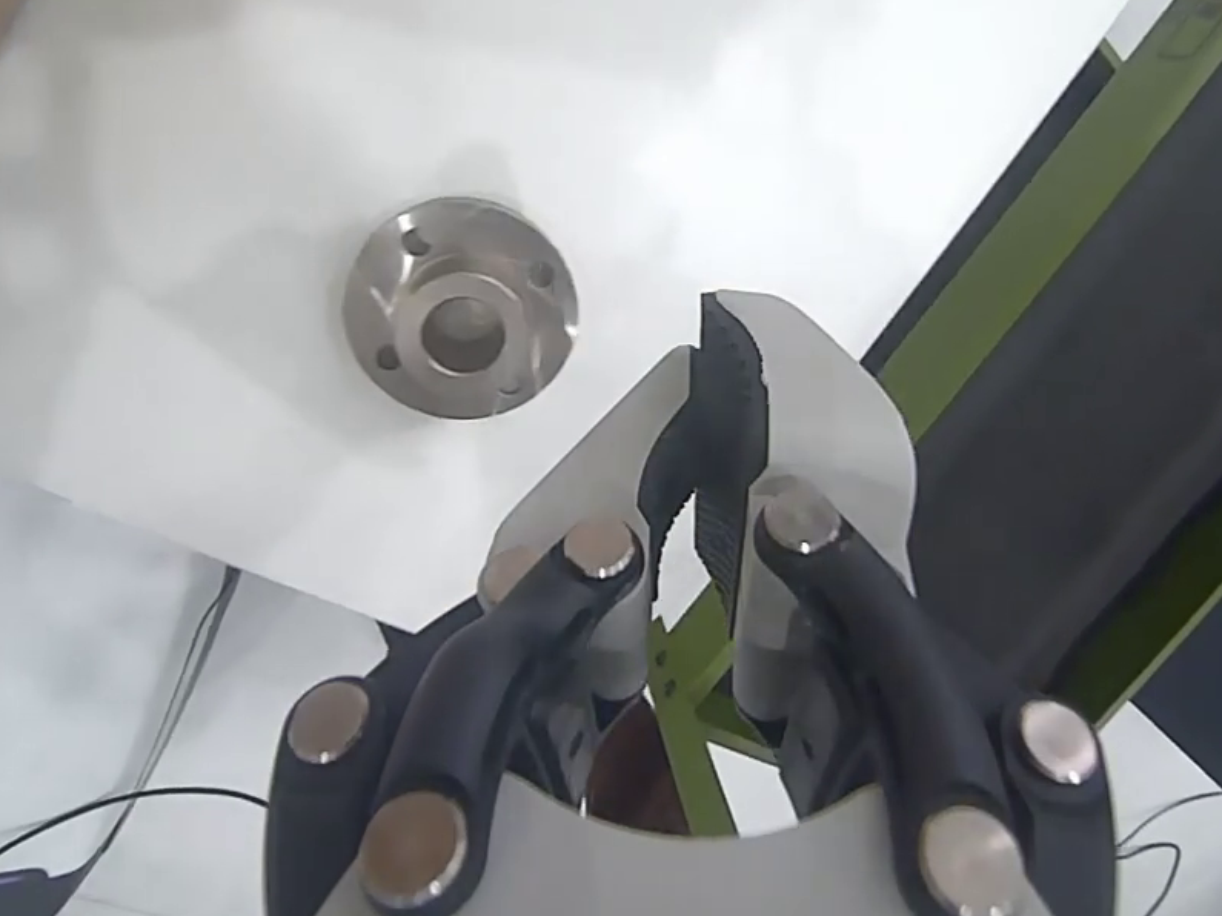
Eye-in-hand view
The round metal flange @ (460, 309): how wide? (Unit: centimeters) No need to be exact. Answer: Somewhere near 5 cm.
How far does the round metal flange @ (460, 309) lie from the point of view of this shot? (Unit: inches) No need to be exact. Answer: It's 7 in away.
